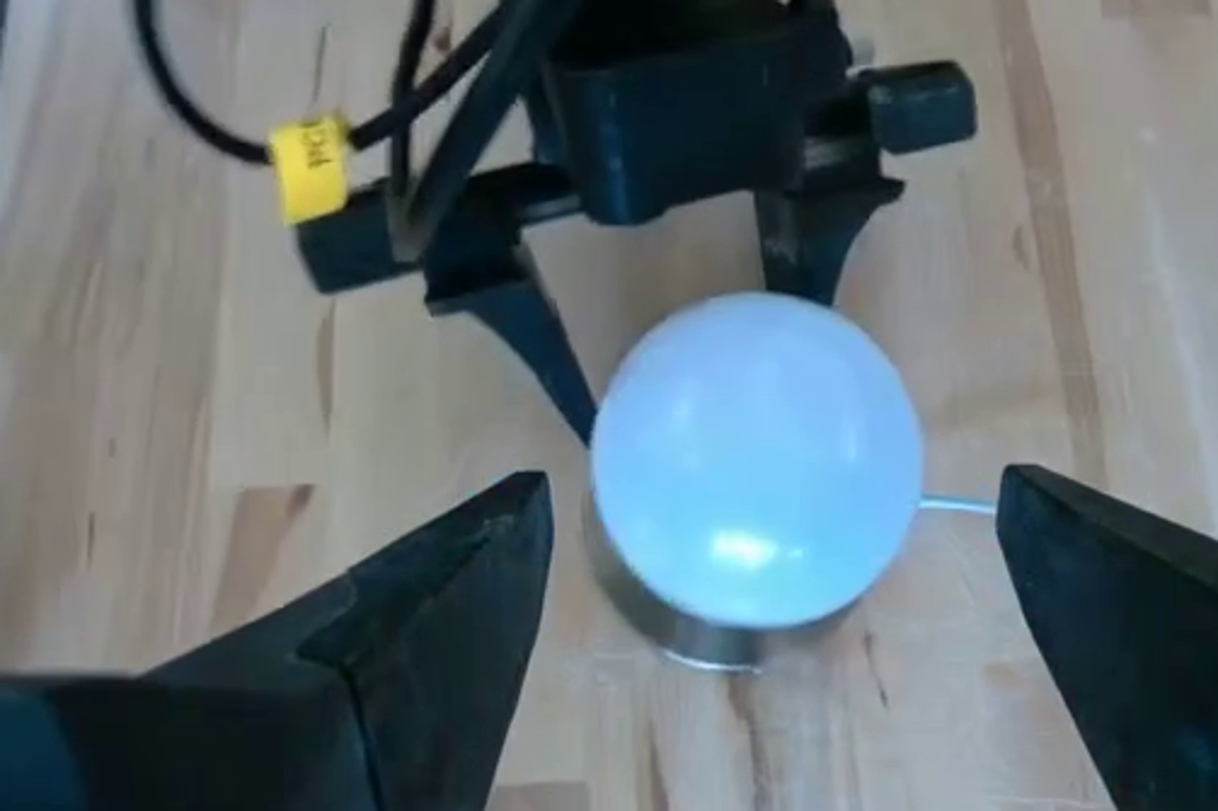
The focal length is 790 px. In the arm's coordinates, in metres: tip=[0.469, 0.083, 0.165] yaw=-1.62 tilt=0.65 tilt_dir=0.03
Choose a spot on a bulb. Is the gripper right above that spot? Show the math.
Bulb: at (756, 456)
Where the gripper would land: (785, 536)
Gap right in the image ≈ -0.005 m
Gap up in the image ≈ 0.013 m
Image right, in the arm's axes = (cos(yaw), sin(yaw)) = (cos(-1.62), sin(-1.62)) = (-0.049, -0.999)
Image up, in the arm's axes = (-sin(yaw), cos(yaw)) = (0.999, -0.049)
Move = gap right · image right + gap up · image up = -0.005 · (-0.049, -0.999) + 0.013 · (0.999, -0.049) = (0.013, 0.004) m
Goal = tip + move = (0.469, 0.083) + (0.013, 0.004) = (0.482, 0.087) m
Distance to move = √(0.013² + 0.004²) = 0.014 m
Lined up (within 0.02 m)? 0.014 < 0.02, so yes
